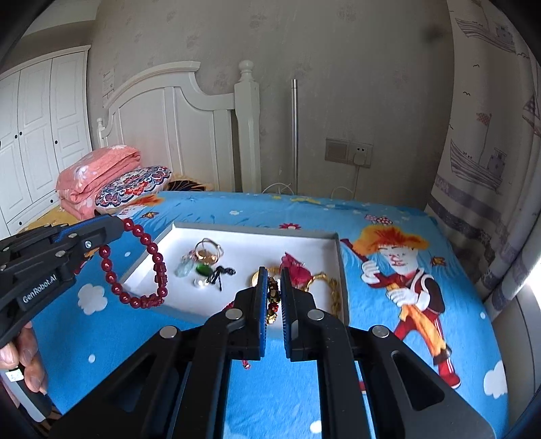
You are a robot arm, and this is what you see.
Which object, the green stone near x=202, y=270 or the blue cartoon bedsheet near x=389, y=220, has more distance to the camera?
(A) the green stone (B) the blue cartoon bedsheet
B
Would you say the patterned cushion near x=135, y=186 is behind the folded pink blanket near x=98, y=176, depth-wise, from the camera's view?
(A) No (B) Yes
A
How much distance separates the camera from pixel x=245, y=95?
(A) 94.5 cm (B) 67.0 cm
B
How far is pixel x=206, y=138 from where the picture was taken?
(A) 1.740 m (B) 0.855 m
B
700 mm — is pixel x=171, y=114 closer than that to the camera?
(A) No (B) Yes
A
